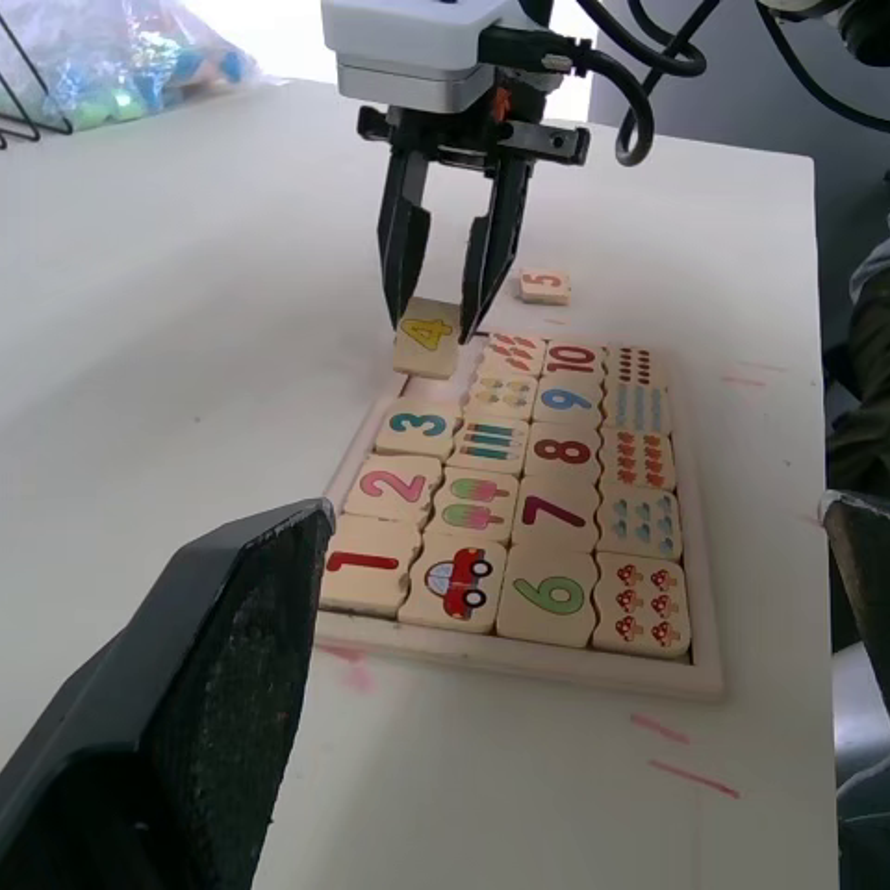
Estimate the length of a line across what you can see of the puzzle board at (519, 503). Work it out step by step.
True size ≈ 13.0 cm
Endpoints: (332, 480), (703, 526)
Size in the image = √((703 - 332)² + (526 - 480)²) = 374 px
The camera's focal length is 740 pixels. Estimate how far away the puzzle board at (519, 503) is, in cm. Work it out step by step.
Depth = focal length · true size / size in the image = 740 · 13.0 / 374 = 25.7 cm
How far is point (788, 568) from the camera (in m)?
0.246
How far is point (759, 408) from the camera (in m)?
0.329
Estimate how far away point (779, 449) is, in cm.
30.4
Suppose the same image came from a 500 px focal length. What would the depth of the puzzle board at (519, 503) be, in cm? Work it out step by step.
Depth = focal length · true size / size in the image = 500 · 13.0 / 374 = 17.4 cm
